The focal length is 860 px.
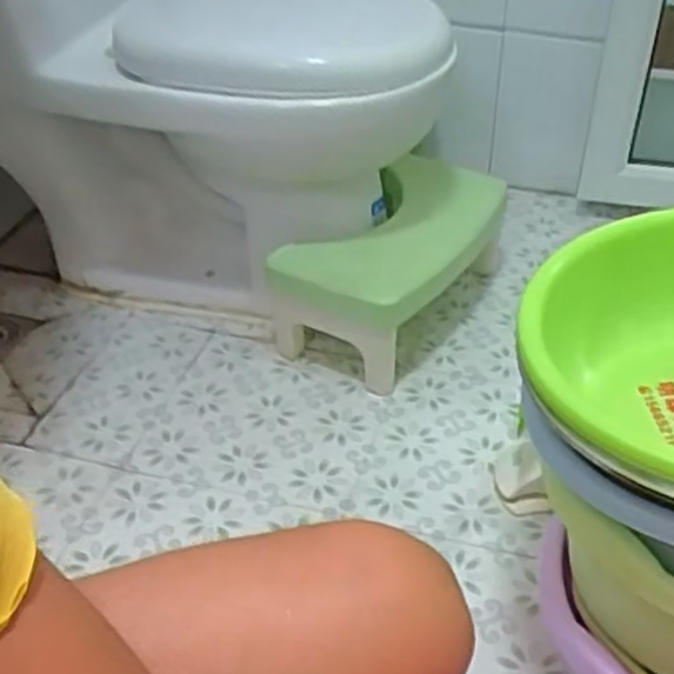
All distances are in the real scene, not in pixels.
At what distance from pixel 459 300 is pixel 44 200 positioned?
70.4 centimetres

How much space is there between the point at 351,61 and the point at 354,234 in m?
0.236

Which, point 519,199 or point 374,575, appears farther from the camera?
point 519,199

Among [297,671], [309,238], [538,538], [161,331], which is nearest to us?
[297,671]

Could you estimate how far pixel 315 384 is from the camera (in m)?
1.271

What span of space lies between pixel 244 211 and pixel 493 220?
1.245ft

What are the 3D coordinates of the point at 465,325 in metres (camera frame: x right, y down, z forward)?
(0.207, -0.019, 1.373)

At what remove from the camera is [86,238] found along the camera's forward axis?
1.484 m

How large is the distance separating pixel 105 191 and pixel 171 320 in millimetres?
235

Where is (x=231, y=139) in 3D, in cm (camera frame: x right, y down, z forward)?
(-13.8, -26.0, 115.7)

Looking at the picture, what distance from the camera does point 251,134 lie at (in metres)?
1.137

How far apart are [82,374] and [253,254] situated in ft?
1.042

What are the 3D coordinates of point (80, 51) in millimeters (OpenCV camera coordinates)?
(-352, -393, 1230)

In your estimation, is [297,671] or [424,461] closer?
[297,671]

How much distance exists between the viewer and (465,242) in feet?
4.051

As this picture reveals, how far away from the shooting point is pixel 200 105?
112.8cm

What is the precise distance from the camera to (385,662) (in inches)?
16.01

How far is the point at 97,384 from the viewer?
1.304 meters

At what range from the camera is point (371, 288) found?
3.770 ft

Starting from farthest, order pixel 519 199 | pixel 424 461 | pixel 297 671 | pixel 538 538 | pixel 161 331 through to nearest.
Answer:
pixel 519 199
pixel 161 331
pixel 424 461
pixel 538 538
pixel 297 671

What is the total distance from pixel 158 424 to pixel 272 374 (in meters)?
0.184

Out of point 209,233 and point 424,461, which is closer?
point 424,461

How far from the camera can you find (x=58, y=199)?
1.459 meters
